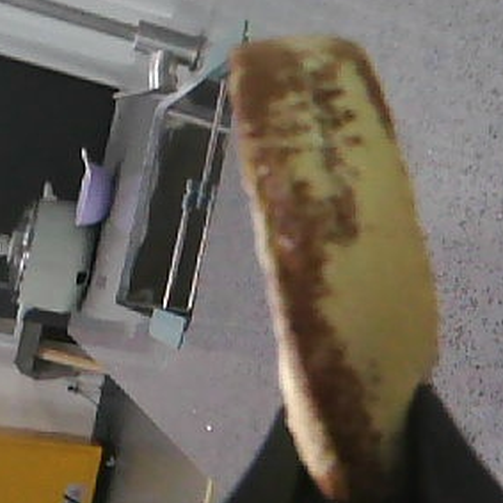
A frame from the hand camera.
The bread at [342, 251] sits 10 cm from the camera.
